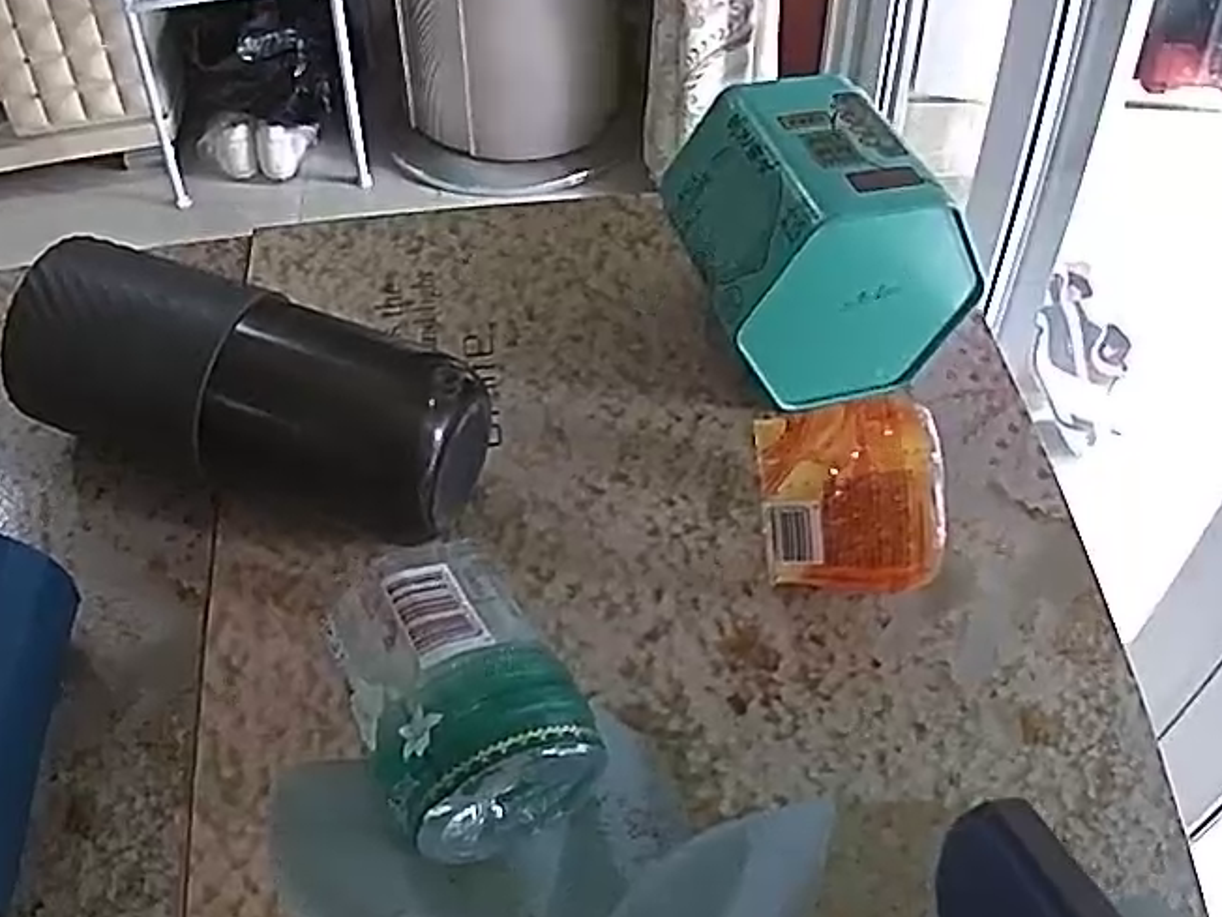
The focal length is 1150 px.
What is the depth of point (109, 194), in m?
2.10
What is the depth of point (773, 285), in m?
0.38
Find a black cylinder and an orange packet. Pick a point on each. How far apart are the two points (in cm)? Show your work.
Black cylinder: pixel (156, 362), depth ~ 38.7 cm
Orange packet: pixel (853, 471), depth ~ 34.2 cm
Offset across the image ~ 23.1 cm
Depth offset = 38.7 - 34.2 = 4.5 cm
Straight-line distance = sqrt(offset across the image**2 + depth offset**2) = sqrt(23.1**2 + 4.5**2) = 23.5 cm
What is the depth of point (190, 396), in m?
0.38
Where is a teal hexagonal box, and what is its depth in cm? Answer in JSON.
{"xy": [833, 252], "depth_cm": 37.6}
